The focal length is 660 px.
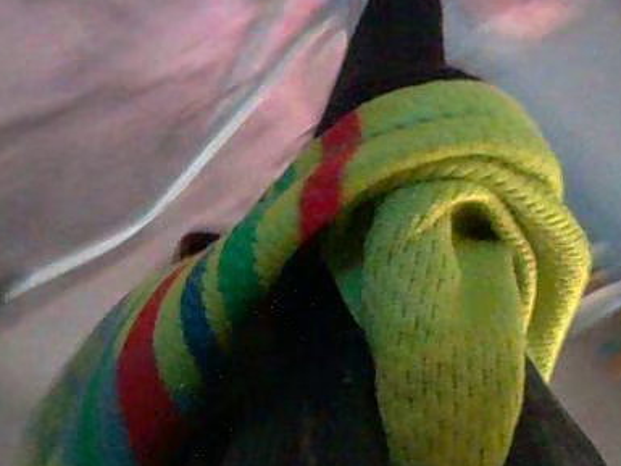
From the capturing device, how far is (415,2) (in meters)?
0.103

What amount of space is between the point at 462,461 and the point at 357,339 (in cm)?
1.5

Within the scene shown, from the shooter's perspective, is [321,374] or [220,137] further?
[220,137]

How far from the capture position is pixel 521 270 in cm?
6.8

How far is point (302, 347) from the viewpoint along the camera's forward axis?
0.063m

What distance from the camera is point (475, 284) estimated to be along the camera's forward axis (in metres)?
0.060

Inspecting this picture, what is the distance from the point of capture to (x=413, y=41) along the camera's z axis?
0.310ft

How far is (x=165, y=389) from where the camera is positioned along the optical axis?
69 mm

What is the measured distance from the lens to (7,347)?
915mm

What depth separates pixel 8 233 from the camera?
101.2 cm

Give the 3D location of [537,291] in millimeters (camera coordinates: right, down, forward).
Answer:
(26, 7, 73)

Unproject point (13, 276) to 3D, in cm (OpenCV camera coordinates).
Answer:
(-43.8, 6.5, 97.6)

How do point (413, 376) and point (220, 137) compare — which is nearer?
point (413, 376)

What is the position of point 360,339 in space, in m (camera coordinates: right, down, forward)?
(0.005, 0.010, 0.062)

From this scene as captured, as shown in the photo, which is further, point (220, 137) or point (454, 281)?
point (220, 137)

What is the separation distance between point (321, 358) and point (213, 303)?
0.014 meters

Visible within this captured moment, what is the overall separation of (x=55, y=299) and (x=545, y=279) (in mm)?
1010

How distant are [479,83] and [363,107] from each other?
0.013 metres

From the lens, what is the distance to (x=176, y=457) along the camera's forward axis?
7.1 cm

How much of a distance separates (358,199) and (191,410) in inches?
1.12
